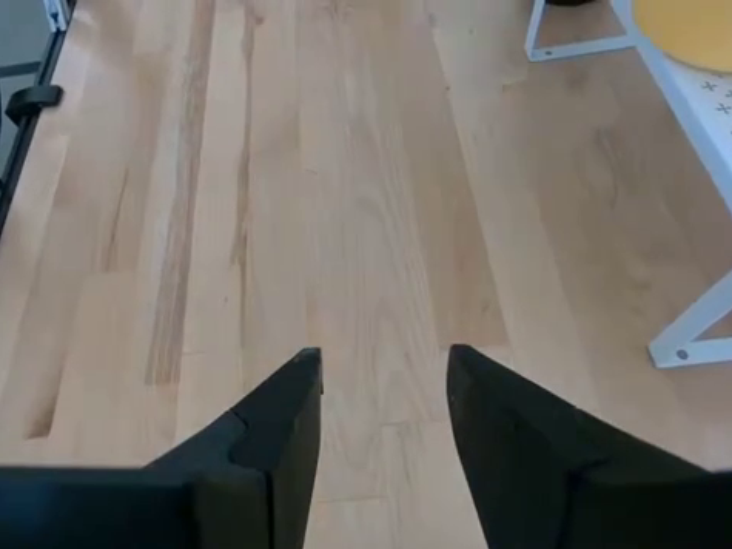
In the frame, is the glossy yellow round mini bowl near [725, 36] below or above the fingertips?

above

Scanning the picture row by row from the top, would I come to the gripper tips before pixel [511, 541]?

yes

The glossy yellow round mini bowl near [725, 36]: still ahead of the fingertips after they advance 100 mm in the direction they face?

yes

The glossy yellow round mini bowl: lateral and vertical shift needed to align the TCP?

right: 170 mm, up: 81 mm

